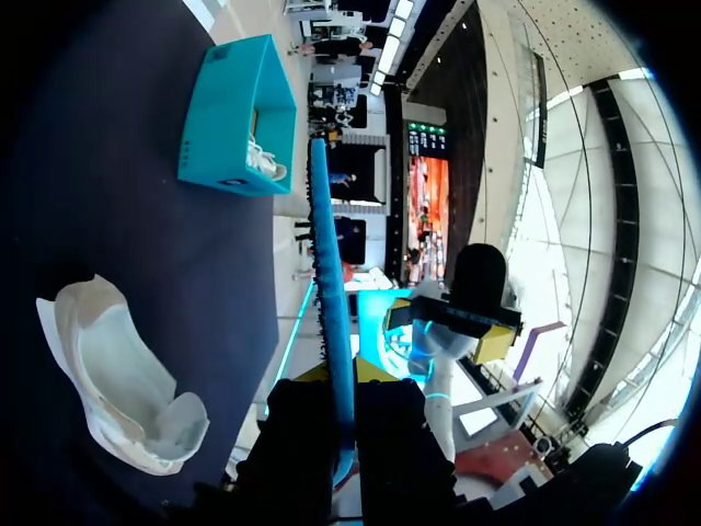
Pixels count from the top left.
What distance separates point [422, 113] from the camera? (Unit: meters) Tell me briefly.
Point [422, 113] has a depth from the camera of 6.240 m.

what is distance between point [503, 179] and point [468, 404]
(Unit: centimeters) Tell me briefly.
The distance separating point [503, 179] and point [468, 404] is roughly 543.1 cm.

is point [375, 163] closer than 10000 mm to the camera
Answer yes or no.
Yes

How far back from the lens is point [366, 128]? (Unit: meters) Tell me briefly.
From where the picture was taken, point [366, 128] is about 6.777 m away.

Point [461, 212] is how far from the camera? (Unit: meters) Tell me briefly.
The range from the camera to point [461, 212] is 6.234 m.

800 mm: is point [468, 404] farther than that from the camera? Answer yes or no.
Yes

